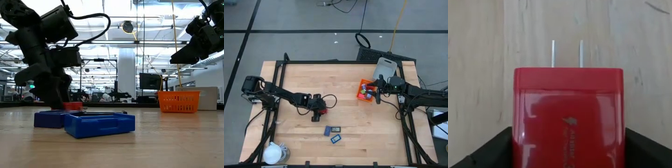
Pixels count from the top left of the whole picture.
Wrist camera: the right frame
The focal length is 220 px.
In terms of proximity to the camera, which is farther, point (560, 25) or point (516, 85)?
point (560, 25)

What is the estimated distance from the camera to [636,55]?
11.1cm

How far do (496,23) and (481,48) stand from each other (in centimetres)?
1.5

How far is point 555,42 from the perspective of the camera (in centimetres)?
11.1

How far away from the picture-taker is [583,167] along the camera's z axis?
0.084 meters

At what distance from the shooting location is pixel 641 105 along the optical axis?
0.107 metres

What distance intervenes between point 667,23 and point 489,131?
100mm

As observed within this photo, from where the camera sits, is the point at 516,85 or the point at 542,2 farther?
the point at 542,2

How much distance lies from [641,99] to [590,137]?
0.037 metres

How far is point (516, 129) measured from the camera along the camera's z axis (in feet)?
0.284

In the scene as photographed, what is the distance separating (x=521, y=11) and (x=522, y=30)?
1.0 centimetres

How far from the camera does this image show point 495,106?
0.106m

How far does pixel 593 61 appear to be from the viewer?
11.0cm

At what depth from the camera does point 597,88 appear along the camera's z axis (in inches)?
3.52

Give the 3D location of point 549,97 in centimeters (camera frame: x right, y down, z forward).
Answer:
(-0.4, 0.6, 8.8)

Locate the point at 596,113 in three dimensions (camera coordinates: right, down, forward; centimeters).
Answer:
(1.4, 1.2, 8.7)

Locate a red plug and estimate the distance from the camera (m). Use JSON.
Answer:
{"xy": [567, 137], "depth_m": 0.086}
